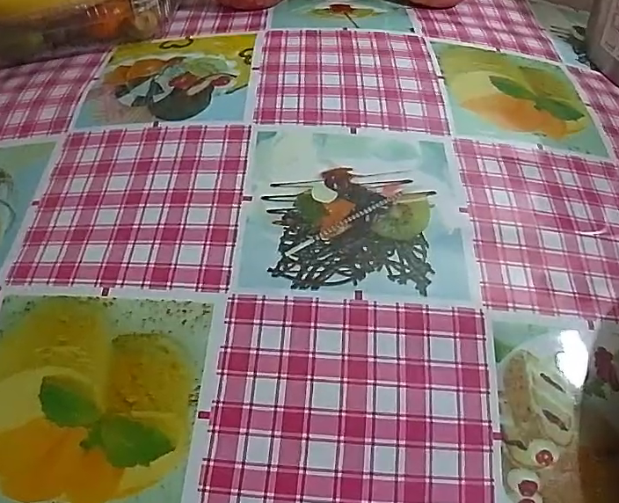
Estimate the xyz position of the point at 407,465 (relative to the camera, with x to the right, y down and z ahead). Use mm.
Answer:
(43, 85, 208)

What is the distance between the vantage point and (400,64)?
377 millimetres

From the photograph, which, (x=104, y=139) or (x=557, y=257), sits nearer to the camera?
(x=557, y=257)

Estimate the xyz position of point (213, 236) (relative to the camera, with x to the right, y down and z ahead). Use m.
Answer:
(-0.050, -0.008, 0.280)

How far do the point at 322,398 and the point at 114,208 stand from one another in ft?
0.525

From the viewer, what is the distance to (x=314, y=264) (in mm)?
270

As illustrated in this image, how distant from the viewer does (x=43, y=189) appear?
12.00 inches

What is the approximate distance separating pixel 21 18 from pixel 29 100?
0.266 feet

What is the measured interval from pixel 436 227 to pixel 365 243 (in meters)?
0.041

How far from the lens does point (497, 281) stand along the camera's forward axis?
0.266 m

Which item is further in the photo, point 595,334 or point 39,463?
point 595,334

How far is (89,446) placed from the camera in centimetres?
20.7

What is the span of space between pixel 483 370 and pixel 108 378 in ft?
0.565

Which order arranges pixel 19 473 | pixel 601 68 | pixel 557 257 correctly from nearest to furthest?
pixel 19 473, pixel 557 257, pixel 601 68

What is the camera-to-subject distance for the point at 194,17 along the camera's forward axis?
0.438 m

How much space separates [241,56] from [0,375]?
10.88 inches

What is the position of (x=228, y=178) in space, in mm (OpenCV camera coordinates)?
(-45, -42, 306)

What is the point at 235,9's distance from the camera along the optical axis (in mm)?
444

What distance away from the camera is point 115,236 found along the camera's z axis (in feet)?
0.918

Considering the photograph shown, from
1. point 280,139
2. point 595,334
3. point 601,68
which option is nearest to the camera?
point 595,334

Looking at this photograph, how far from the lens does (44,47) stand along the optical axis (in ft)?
1.324

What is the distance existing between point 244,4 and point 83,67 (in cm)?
14.4

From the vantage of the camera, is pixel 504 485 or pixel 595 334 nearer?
pixel 504 485
